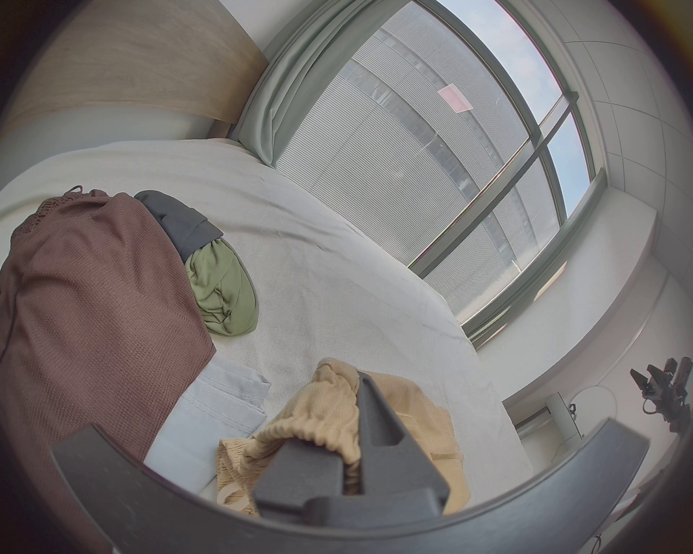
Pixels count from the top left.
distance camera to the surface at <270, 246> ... 39 centimeters
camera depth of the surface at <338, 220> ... 100 centimeters
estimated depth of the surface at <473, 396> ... 53 centimeters
